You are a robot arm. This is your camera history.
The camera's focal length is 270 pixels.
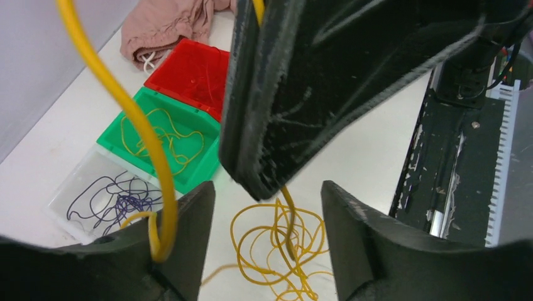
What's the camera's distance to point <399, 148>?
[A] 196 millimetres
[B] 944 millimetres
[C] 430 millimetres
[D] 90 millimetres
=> C
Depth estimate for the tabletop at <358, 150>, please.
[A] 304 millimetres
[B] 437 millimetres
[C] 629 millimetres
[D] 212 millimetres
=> B
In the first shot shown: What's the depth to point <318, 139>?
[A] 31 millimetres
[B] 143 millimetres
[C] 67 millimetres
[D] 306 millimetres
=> C
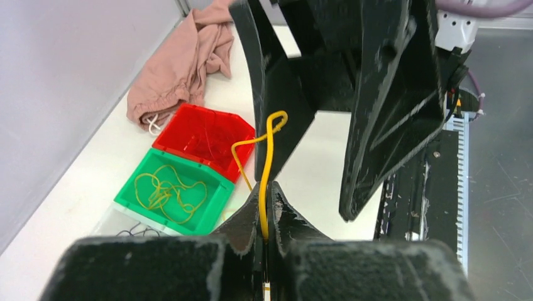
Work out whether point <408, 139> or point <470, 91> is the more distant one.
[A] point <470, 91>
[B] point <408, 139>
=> A
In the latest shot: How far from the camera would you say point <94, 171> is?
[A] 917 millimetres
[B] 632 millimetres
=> B
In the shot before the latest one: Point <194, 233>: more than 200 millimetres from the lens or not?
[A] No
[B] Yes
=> A
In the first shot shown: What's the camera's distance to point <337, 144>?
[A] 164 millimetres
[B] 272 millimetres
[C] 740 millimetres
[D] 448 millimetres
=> D
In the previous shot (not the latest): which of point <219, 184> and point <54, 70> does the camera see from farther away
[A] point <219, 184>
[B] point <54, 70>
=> B
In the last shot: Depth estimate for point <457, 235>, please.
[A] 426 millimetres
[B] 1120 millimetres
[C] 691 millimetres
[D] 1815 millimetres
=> A
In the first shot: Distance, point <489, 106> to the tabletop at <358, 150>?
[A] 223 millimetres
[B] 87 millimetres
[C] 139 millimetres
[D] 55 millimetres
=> A
